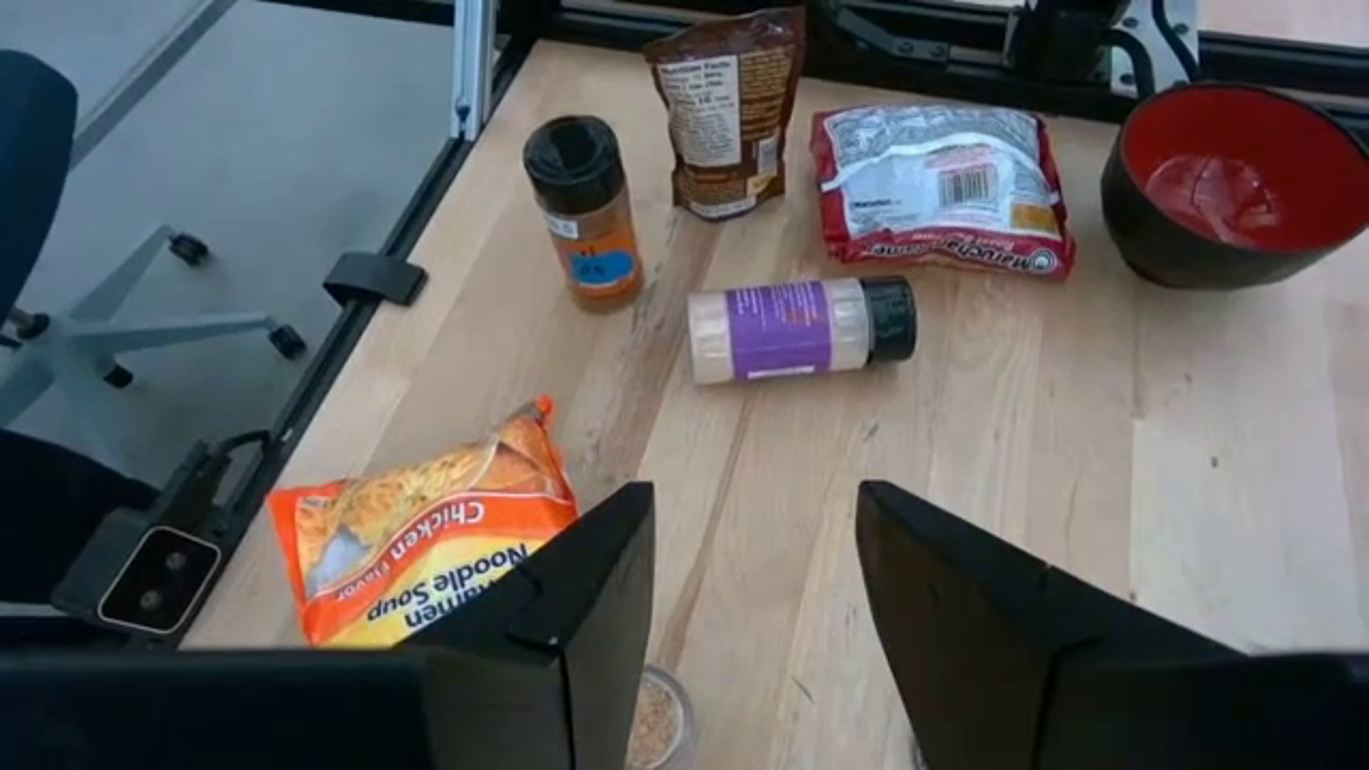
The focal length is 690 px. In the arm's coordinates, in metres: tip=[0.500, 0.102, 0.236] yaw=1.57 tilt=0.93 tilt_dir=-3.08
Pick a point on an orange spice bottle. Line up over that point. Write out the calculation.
Orange spice bottle: at (587, 208)
Going straight down, the gripper lands at: (753, 714)
Error right in the picture ≈ -0.068 m
Error up in the picture ≈ 0.204 m
Picture right, in the arm's axes = (cos(yaw), sin(yaw)) = (cos(1.57), sin(1.57)) = (0.001, 1.000)
Picture up, in the arm's axes = (-sin(yaw), cos(yaw)) = (-1.000, 0.001)
Move = error right × picture right + error up × picture up = -0.068 × (0.001, 1.000) + 0.204 × (-1.000, 0.001) = (-0.204, -0.068) m
Target = tip + move = (0.500, 0.102) + (-0.204, -0.068) = (0.296, 0.034) m
Distance to move = √((-0.204)² + (-0.068)²) = 0.215 m
Lined up already (within 0.02 m)? 0.215 ≥ 0.02, so no
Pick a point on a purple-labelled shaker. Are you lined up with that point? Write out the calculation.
Purple-labelled shaker: at (803, 328)
Going straight down, the gripper lands at: (753, 714)
Error right in the picture ≈ 0.032 m
Error up in the picture ≈ 0.165 m
Picture right, in the arm's axes = (cos(yaw), sin(yaw)) = (cos(1.57), sin(1.57)) = (0.001, 1.000)
Picture up, in the arm's axes = (-sin(yaw), cos(yaw)) = (-1.000, 0.001)
Move = error right × picture right + error up × picture up = 0.032 × (0.001, 1.000) + 0.165 × (-1.000, 0.001) = (-0.165, 0.032) m
Target = tip + move = (0.500, 0.102) + (-0.165, 0.032) = (0.335, 0.134) m
Distance to move = √((-0.165)² + 0.032²) = 0.168 m
Lined up (within 0.02 m)? 0.168 ≥ 0.02, so no
